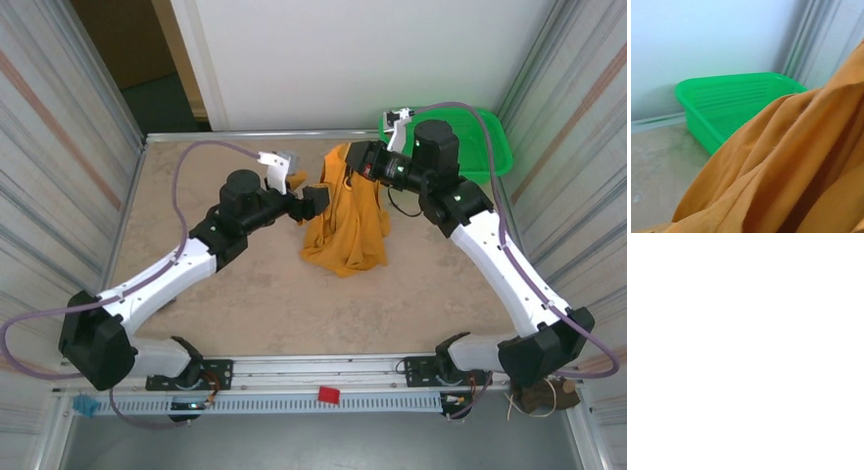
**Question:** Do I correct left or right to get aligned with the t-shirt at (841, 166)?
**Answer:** Right

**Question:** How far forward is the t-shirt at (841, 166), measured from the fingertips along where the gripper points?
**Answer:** 0.020 m

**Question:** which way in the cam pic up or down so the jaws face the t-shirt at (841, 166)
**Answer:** Up

